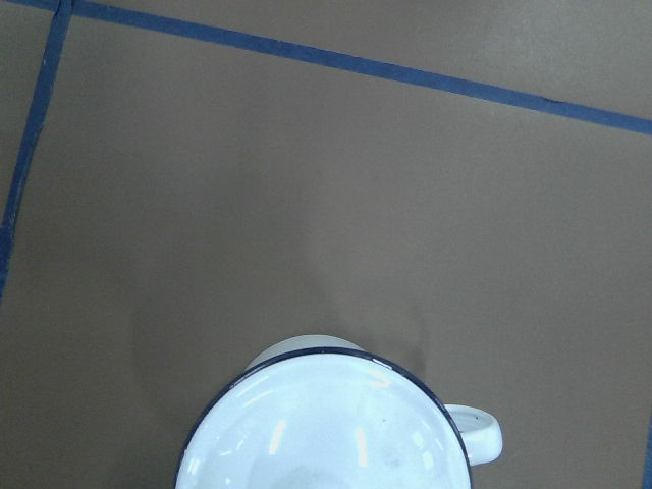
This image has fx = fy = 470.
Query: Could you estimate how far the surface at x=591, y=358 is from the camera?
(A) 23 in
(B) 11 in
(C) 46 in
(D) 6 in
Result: B
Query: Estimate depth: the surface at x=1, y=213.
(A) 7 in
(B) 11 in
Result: B
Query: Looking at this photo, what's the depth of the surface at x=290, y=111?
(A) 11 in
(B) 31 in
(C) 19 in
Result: A
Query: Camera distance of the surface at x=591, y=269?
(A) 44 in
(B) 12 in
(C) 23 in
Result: B
